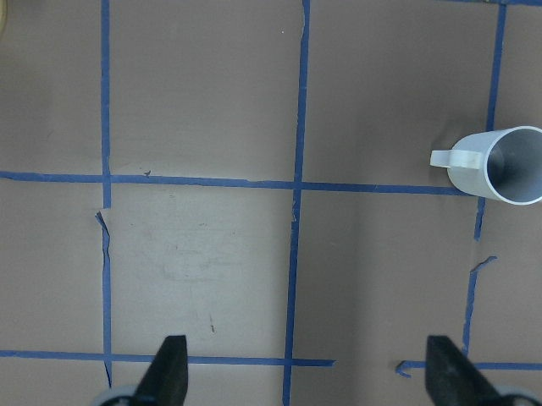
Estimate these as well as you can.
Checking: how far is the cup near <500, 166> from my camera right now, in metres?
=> That's 0.498 m.
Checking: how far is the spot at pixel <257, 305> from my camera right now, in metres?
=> That's 0.519 m.
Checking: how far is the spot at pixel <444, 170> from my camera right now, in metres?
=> That's 0.504 m.
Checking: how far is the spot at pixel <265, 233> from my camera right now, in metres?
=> That's 0.507 m.
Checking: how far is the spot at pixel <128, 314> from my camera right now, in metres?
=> That's 0.515 m.
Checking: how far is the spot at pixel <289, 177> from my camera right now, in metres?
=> That's 0.498 m.
